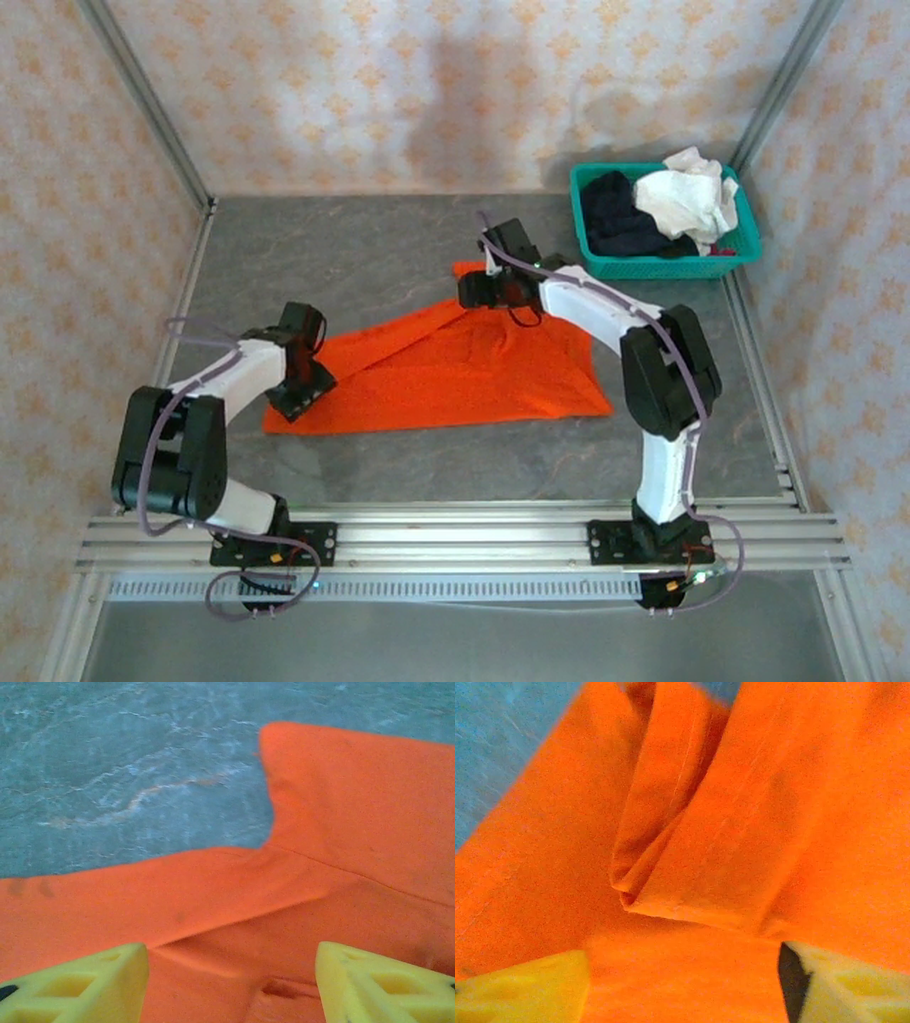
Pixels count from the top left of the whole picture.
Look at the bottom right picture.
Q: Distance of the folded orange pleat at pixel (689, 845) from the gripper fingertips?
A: 37 millimetres
